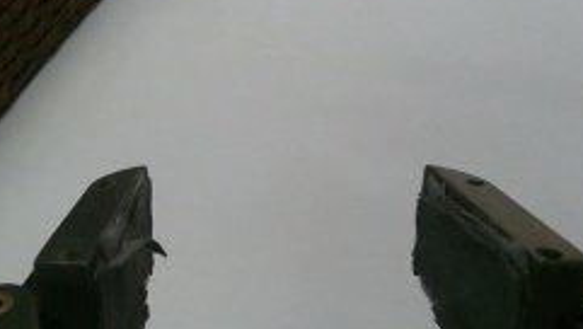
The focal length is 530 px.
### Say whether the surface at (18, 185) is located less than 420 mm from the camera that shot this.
yes

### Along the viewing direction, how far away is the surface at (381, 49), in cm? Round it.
I'd say 26 cm.

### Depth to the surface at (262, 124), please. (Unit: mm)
The depth is 262 mm.

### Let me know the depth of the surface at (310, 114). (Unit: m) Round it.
Approximately 0.26 m.

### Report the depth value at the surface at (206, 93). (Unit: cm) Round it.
29 cm, roughly.

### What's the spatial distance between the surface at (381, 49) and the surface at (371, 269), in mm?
Close to 113 mm.

